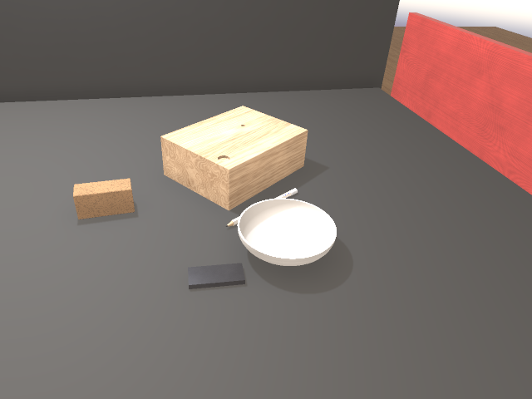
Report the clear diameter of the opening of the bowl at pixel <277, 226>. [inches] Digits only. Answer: 4.9
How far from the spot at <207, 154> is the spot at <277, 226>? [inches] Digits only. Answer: 5.9
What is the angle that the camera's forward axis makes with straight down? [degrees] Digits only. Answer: 57
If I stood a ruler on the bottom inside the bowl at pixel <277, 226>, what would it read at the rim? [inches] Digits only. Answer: 1.3
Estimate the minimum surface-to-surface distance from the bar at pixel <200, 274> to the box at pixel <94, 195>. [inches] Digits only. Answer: 6.0
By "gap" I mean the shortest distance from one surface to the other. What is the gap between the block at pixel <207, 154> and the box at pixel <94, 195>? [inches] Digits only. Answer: 3.2
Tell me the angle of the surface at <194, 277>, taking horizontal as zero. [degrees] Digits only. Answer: 0
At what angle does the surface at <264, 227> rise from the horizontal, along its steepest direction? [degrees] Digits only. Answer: 29
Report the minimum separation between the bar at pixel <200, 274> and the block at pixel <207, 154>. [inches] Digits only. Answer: 4.9
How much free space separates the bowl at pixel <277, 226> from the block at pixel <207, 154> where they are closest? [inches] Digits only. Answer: 2.0
